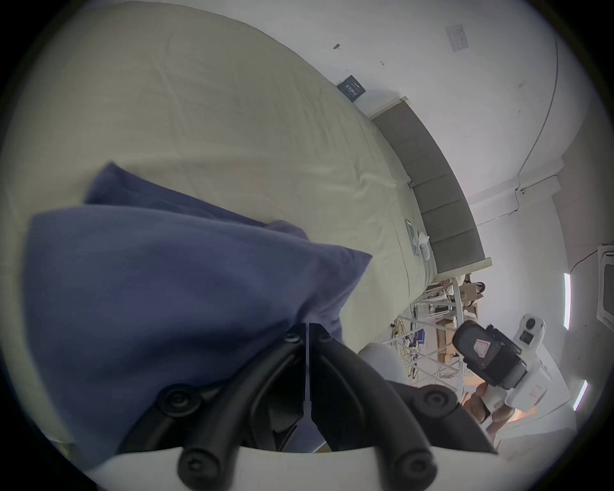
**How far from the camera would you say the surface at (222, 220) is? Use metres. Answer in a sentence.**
I'd estimate 0.132 meters.

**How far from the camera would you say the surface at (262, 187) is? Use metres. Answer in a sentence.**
I'd estimate 0.177 meters.

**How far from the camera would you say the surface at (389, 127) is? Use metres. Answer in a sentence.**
I'd estimate 0.964 meters.

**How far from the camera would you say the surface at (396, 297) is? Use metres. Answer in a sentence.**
I'd estimate 0.363 meters.

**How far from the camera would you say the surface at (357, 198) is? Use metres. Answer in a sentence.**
I'd estimate 0.346 meters.

